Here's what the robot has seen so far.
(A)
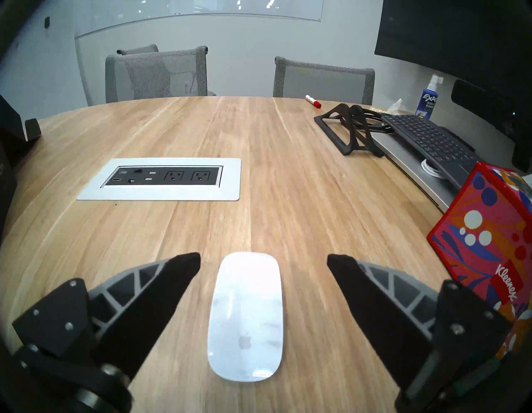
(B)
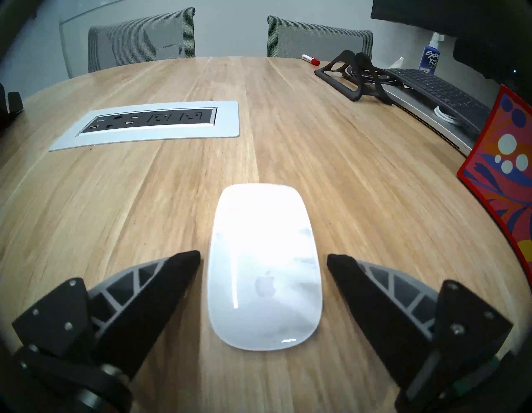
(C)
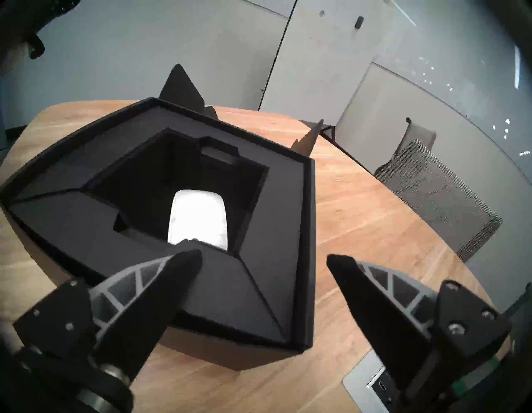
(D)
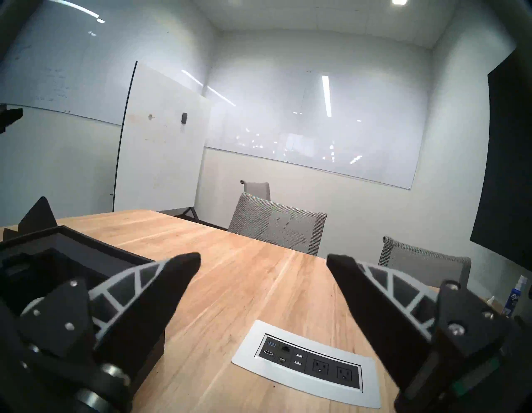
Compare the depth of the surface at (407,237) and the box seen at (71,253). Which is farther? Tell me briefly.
I'd go with the surface at (407,237).
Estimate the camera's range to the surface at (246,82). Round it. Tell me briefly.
The surface at (246,82) sits about 2.71 meters away.
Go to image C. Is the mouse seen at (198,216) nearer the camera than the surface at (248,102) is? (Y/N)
Y
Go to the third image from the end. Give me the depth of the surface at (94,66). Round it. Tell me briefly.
Approximately 0.64 meters.
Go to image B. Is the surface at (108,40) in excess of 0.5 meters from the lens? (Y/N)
Y
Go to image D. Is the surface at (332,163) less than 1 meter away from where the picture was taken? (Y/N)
N
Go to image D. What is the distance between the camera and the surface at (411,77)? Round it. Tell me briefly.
About 2.04 meters.
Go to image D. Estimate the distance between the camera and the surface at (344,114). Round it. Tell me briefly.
I'd say 2.34 meters.
